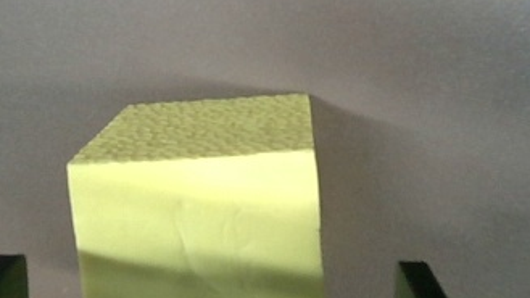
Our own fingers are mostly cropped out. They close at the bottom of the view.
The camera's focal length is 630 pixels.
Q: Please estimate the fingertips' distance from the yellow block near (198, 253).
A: 19 millimetres
